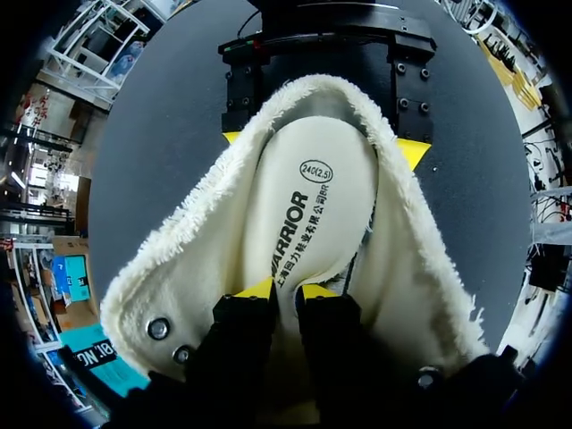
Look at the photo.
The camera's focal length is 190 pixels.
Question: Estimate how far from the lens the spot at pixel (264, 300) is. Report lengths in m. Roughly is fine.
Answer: The z-distance from the camera to the spot at pixel (264, 300) is 0.08 m.

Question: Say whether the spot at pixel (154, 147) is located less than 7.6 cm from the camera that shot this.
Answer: No.

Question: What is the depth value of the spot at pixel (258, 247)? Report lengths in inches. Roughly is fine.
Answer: The estimated depth of the spot at pixel (258, 247) from the camera is 4 in.

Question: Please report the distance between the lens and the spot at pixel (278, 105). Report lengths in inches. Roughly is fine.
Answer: The range from the camera to the spot at pixel (278, 105) is 3 in.

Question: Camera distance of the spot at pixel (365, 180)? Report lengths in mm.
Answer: The spot at pixel (365, 180) sits 87 mm from the camera.

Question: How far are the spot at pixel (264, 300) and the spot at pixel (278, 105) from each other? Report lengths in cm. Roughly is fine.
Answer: distance from the spot at pixel (264, 300) to the spot at pixel (278, 105) is roughly 9 cm

